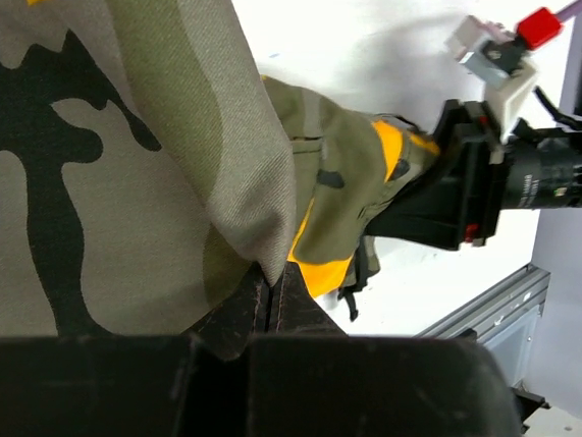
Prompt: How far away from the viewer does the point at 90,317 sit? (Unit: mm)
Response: Looks like 209 millimetres.

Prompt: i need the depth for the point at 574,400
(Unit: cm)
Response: Approximately 68.6 centimetres.

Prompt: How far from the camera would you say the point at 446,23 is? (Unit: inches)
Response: 14.1 inches.

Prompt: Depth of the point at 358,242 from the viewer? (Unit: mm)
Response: It's about 318 millimetres away.

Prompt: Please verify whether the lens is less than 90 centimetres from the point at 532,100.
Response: Yes.

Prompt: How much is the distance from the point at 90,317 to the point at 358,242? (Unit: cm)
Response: approx 19.5 centimetres

